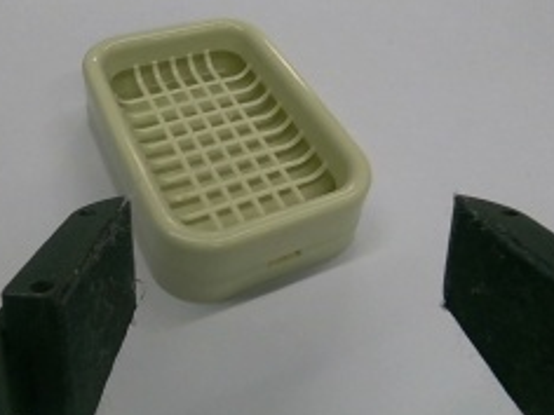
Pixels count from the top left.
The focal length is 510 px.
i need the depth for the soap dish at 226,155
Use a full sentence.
The soap dish at 226,155 appears at a camera distance of 0.206 m.
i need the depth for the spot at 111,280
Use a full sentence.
The spot at 111,280 appears at a camera distance of 0.087 m.
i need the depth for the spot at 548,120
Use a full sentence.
The spot at 548,120 appears at a camera distance of 0.278 m.
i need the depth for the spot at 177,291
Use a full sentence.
The spot at 177,291 appears at a camera distance of 0.179 m.
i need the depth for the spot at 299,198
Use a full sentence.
The spot at 299,198 appears at a camera distance of 0.198 m.
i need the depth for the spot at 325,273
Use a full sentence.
The spot at 325,273 appears at a camera distance of 0.198 m.
